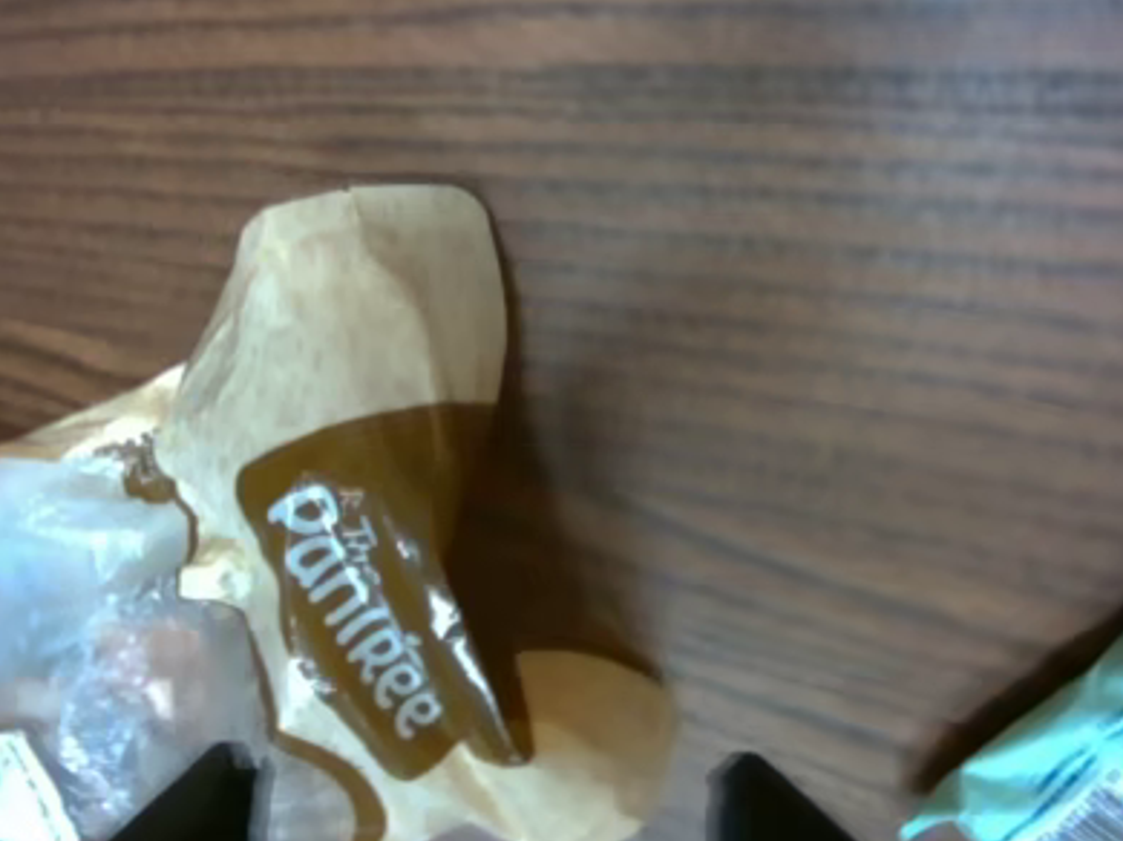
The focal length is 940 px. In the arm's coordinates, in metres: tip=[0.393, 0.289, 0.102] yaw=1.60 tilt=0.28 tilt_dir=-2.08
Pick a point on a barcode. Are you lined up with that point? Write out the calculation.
Barcode: pixel (1101, 833)
Spot straight below the gripper: (639, 480)
Error right in the image ≈ 0.089 m
Error up in the image ≈ -0.055 m
Image right, in the arm's axes = (cos(yaw), sin(yaw)) = (cos(1.60), sin(1.60)) = (-0.029, 1.000)
Image up, in the arm's axes = (-sin(yaw), cos(yaw)) = (-1.000, -0.029)
Move = error right × image right + error up × image up = 0.089 × (-0.029, 1.000) + (-0.055) × (-1.000, -0.029) = (0.052, 0.091) m
Goal = tip + move = (0.393, 0.289) + (0.052, 0.091) = (0.445, 0.380) m
Distance to move = √(0.052² + 0.091²) = 0.105 m
Lined up (within 0.02 m)? 0.105 ≥ 0.02, so no
